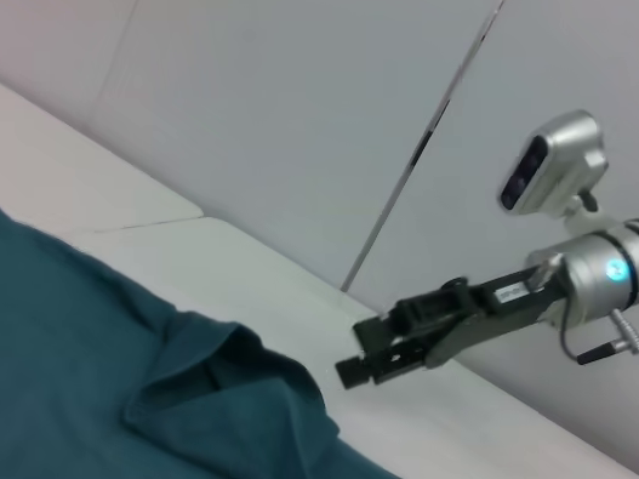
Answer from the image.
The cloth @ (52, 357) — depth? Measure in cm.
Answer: 42.2
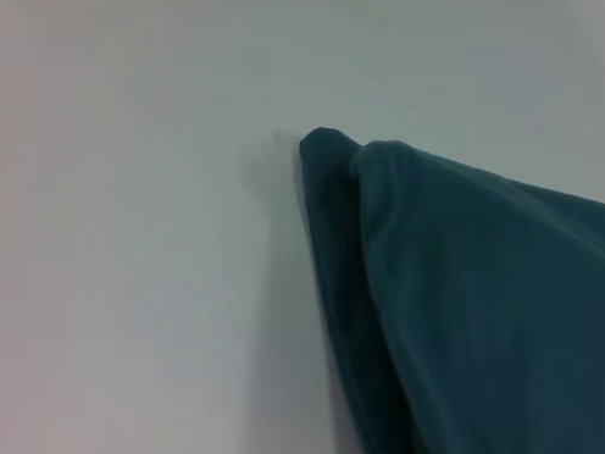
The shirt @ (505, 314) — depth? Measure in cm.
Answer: 30.9
